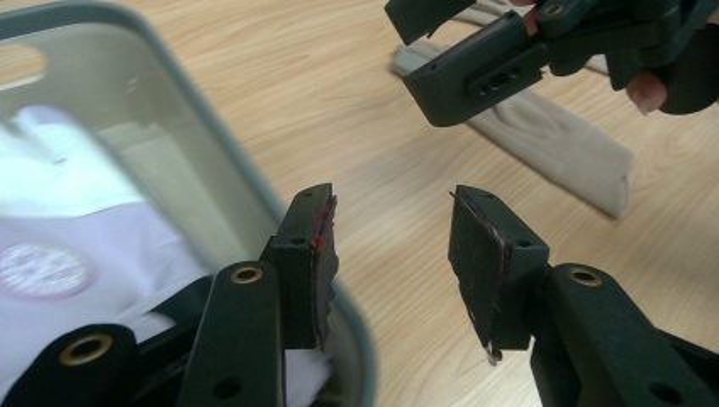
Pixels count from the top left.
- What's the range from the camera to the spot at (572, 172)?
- The depth is 30.8 cm.
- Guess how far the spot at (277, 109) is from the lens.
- It's 30.7 cm away.
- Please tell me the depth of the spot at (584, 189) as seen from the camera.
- The camera is 30.5 cm from the spot at (584, 189).
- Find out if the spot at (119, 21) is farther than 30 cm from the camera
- No
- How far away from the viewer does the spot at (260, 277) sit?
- Its depth is about 6.9 cm.
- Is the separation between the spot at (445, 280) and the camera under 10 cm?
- No
